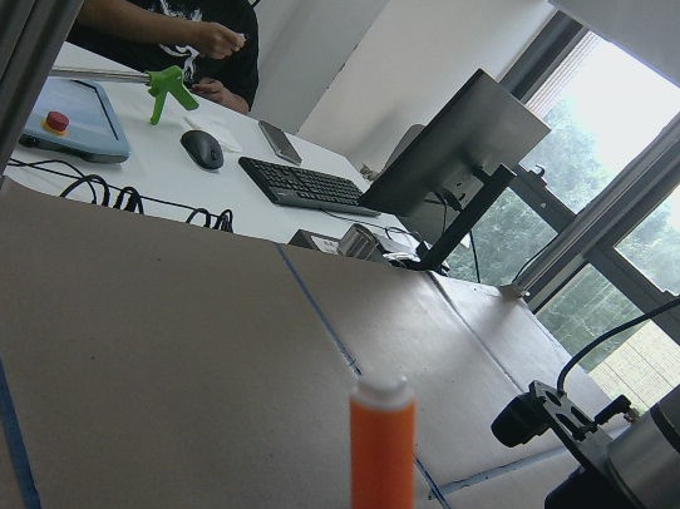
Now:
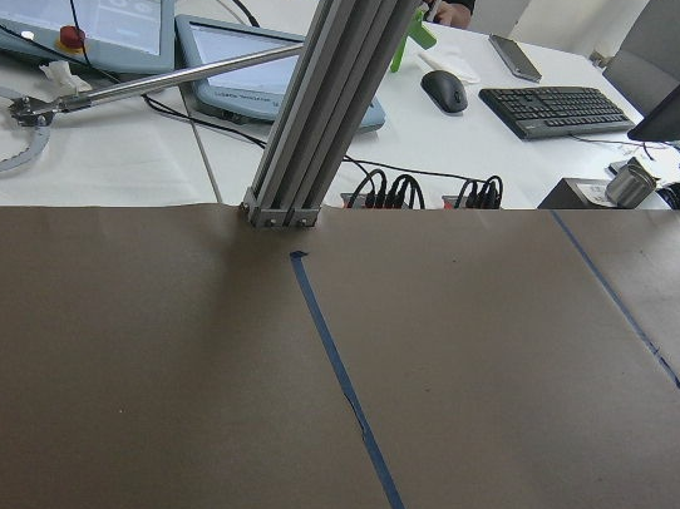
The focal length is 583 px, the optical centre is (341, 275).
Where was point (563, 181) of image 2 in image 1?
[300, 232]
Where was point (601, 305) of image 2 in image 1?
[307, 320]
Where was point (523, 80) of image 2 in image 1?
[284, 160]
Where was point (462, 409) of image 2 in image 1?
[129, 378]
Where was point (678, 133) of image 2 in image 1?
[404, 209]
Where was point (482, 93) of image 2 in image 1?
[241, 160]
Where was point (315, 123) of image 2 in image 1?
out of view
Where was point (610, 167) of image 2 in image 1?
hidden
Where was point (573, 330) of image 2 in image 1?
[274, 334]
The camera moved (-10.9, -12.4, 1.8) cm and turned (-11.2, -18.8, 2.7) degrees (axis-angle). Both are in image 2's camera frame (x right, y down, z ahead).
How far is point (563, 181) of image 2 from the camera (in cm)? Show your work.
In image 1: (300, 232)
Lens distortion: small
Corrected for the turn = (300, 232) rotated by (11.2, 18.8, -2.7) degrees = (492, 107)
Shift in y = 107 − 181 = -74 px
Pixels from centre = 107 − 275 = -168 px
Depth = (focal length × move down − pixels from centre × move ahead) / shift = (583 × (-12.4) − (-168) × 1.8) / (-74) = (-7229.2 − (-302.4)) / (-74) = -6926.8 / (-74) = 93.6 cm
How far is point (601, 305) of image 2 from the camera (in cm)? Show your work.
In image 1: (307, 320)
Lens distortion: small
Corrected for the turn = (307, 320) rotated by (11.2, 18.8, -2.7) degrees = (503, 201)
Shift in y = 201 − 305 = -104 px
Pixels from centre = 201 − 275 = -74 px
Depth = (focal length × move down − pixels from centre × move ahead) / shift = (583 × (-12.4) − (-74) × 1.8) / (-104) = (-7229.2 − (-133.2)) / (-104) = -7096 / (-104) = 68.2 cm
